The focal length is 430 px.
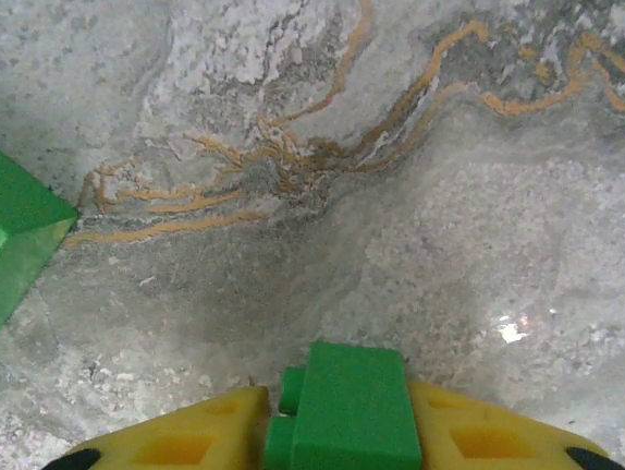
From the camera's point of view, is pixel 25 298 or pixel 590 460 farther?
pixel 25 298

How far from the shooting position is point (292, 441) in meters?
0.067

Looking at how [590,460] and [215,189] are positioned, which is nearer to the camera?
[590,460]

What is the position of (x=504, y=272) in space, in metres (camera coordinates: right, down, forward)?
(0.039, 0.008, 0.084)

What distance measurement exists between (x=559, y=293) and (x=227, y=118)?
0.075m

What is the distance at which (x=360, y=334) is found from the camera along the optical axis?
90 millimetres

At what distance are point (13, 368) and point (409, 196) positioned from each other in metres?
0.098

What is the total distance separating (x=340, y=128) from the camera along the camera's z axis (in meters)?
0.081

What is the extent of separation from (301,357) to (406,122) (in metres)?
0.054

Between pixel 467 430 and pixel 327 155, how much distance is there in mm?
55

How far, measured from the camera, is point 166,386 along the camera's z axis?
0.097 meters

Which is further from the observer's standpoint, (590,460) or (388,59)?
(388,59)

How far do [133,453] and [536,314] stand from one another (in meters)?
0.078

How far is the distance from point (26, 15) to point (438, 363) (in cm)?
10.6

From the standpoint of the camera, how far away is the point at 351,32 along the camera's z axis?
0.077 m

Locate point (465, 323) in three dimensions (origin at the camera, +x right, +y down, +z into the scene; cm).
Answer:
(3.2, 1.9, 8.8)

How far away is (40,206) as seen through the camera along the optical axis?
0.083m

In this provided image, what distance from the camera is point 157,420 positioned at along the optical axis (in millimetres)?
74

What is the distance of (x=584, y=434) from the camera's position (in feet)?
0.298

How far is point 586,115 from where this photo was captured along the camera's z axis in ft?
0.251

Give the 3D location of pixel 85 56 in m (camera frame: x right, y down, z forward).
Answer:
(-0.043, -0.034, 0.082)
